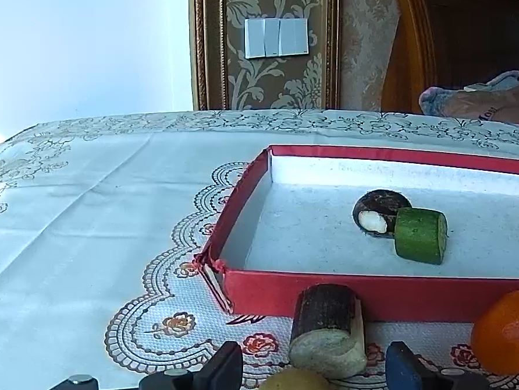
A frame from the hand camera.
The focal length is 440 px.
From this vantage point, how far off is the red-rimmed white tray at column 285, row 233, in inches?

12.1 in

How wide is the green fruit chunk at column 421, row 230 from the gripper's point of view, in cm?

3.4 cm

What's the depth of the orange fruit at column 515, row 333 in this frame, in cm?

17.8 cm

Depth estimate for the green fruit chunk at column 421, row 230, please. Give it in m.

0.263 m

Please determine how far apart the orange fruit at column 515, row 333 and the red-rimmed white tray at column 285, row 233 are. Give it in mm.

177 mm

